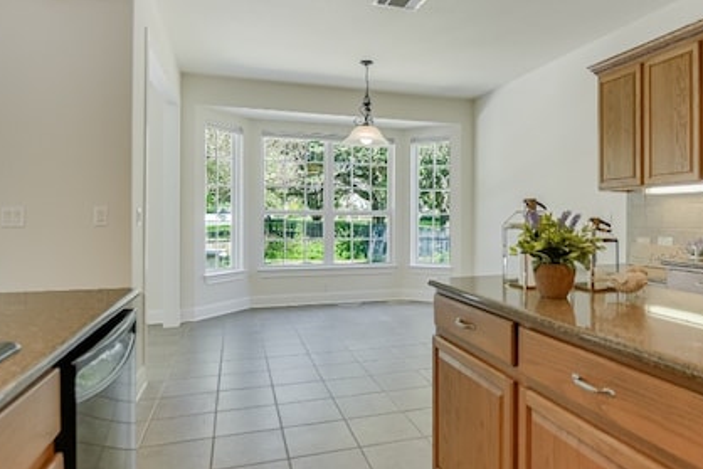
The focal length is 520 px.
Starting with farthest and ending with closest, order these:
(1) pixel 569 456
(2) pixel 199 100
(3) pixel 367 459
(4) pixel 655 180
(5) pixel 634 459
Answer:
(2) pixel 199 100, (4) pixel 655 180, (3) pixel 367 459, (1) pixel 569 456, (5) pixel 634 459

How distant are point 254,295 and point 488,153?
3.38 metres

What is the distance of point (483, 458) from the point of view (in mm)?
1719

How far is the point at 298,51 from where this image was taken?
4.78m

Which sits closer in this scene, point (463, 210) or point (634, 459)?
point (634, 459)

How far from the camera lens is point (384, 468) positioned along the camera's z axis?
8.20 feet

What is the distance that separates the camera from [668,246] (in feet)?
11.3

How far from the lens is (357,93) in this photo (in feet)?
20.4

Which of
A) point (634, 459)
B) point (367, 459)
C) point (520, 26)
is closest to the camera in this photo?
point (634, 459)

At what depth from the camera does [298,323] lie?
5.70 m

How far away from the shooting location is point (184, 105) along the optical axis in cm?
575

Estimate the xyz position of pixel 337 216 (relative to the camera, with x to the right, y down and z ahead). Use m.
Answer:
(-0.17, -0.26, 7.00)

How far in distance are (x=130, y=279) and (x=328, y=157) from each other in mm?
4059

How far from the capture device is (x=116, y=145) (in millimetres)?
3104

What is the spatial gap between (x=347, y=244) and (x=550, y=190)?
3.00 m

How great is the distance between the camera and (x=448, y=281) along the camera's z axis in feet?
6.82

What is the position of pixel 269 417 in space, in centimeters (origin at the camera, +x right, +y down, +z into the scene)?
(-46, 107, 316)

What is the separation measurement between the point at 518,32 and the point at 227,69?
303cm

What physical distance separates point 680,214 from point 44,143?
13.2ft

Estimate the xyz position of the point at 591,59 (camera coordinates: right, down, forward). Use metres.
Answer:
(2.09, -1.52, 4.23)

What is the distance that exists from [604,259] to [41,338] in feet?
13.8

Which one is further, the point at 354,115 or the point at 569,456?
the point at 354,115

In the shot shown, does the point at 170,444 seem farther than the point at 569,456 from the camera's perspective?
Yes
